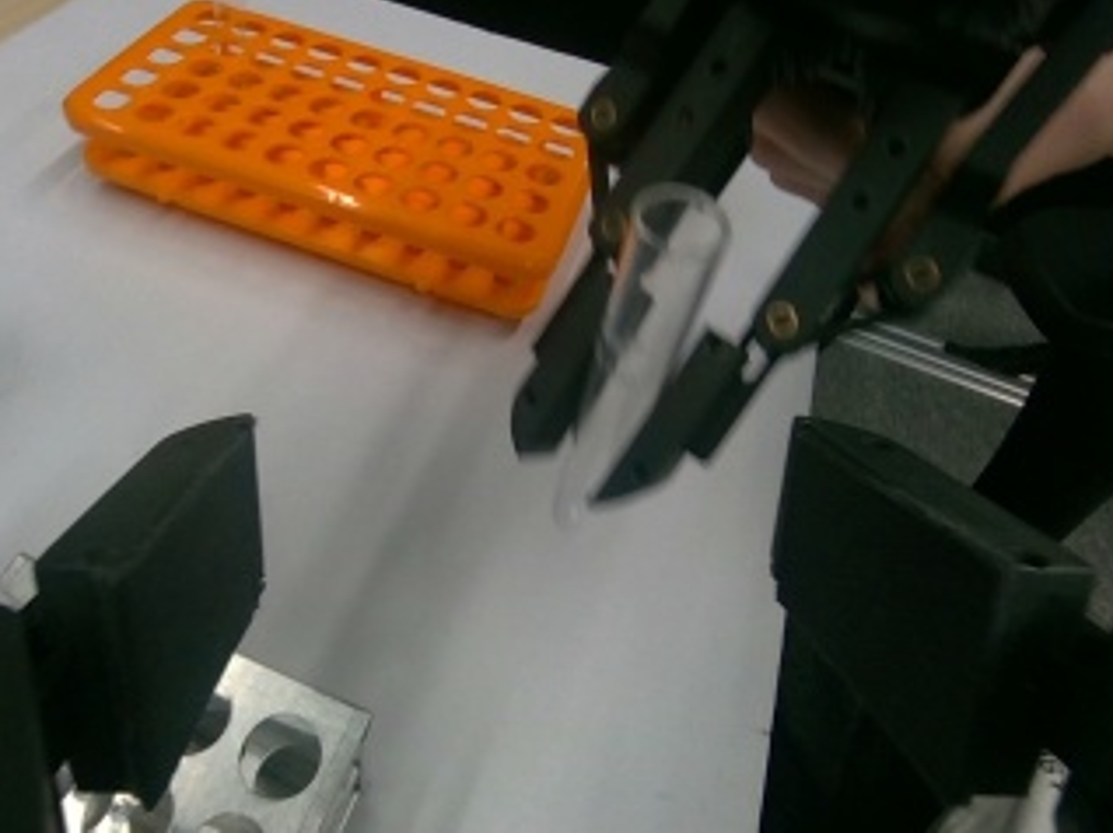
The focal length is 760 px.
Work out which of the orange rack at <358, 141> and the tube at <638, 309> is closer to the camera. The tube is closer.
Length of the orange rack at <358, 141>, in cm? Somewhere around 24 centimeters.
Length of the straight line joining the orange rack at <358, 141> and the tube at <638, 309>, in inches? Just about 11 inches.
